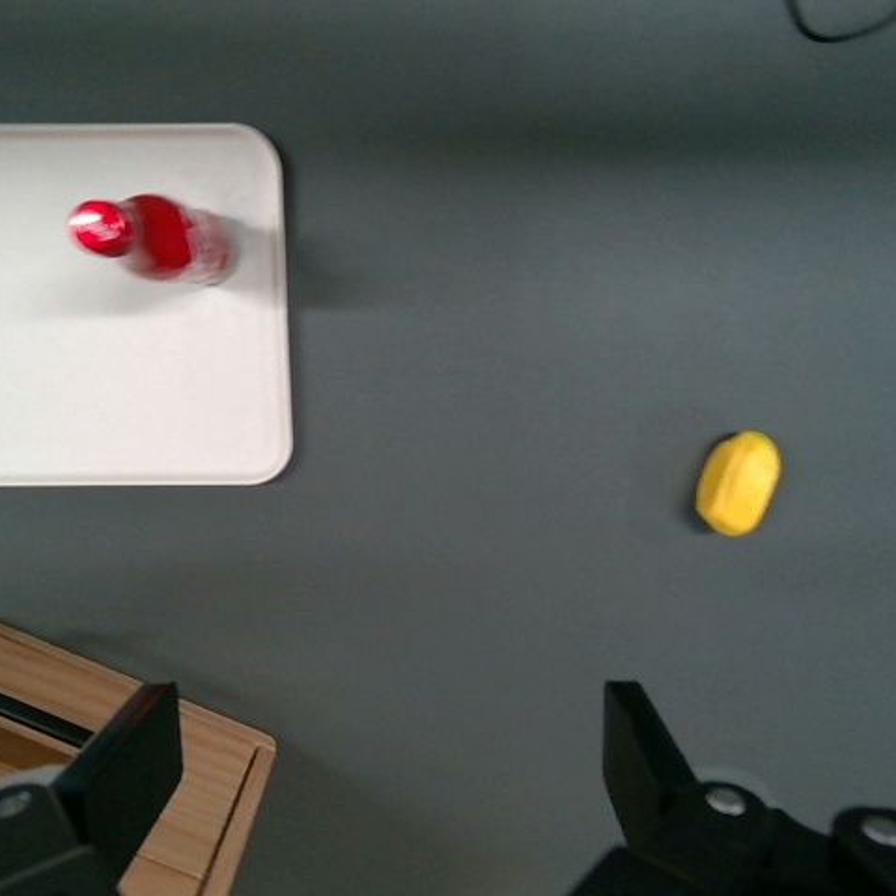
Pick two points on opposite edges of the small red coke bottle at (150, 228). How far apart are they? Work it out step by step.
Physical size ≈ 4.6 cm
Endpoints: (147, 276), (153, 194)
Size in pixels = √((153 − 147)² + (276 − 194)²) = 82 px
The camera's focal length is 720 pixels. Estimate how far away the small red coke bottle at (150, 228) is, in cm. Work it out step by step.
Depth = focal length × physical size ÷ size in pixels = 720 × 4.6 ÷ 82 = 40.4 cm
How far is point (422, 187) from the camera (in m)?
0.534
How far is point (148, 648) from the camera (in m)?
0.602
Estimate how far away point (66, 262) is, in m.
0.539
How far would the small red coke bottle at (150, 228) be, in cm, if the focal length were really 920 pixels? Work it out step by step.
Depth = focal length × physical size ÷ size in pixels = 920 × 4.6 ÷ 82 = 51.6 cm
